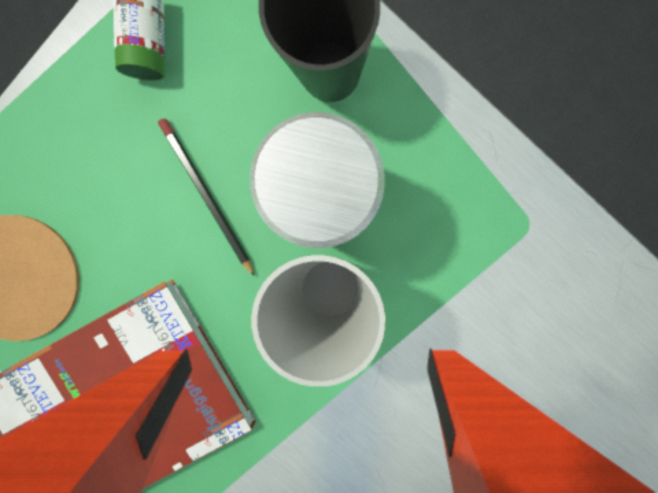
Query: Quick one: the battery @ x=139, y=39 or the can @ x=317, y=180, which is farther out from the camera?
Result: battery
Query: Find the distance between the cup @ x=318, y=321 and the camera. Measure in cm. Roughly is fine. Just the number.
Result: 30
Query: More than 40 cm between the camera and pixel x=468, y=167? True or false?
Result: false
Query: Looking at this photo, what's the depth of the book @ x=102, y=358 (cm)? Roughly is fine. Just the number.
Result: 32
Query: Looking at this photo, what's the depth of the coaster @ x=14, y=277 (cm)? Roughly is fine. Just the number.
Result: 34
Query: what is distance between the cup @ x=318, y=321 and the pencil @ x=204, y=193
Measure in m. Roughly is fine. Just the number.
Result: 0.14
